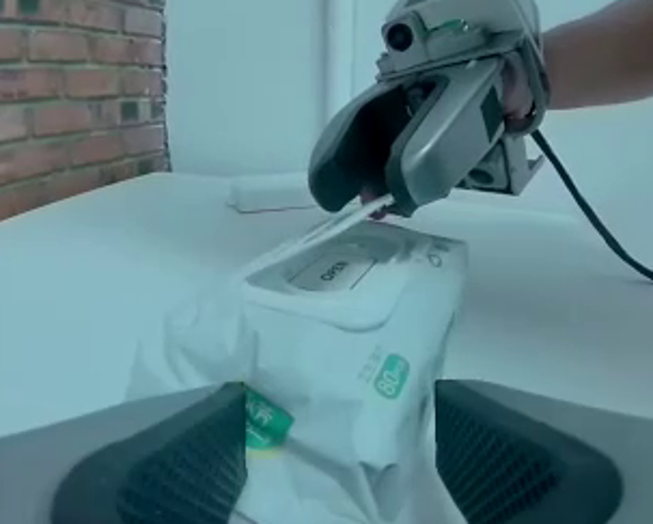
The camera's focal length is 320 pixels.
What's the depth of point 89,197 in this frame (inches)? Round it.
18
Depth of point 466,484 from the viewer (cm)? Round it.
8
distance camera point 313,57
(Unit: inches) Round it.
19
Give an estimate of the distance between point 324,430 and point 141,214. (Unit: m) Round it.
0.42
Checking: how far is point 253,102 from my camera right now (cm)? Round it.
55
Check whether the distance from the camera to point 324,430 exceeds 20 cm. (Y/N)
N.
